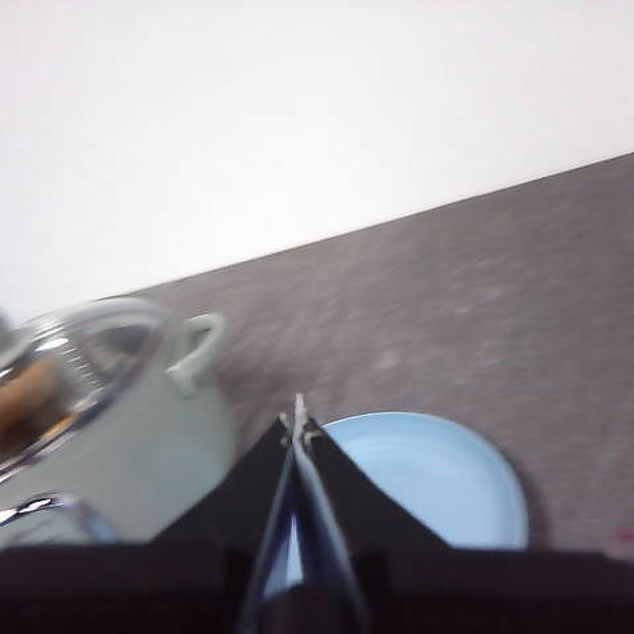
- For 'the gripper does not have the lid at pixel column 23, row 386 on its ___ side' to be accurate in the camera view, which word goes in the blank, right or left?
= right
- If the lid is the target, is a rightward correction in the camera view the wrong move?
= yes
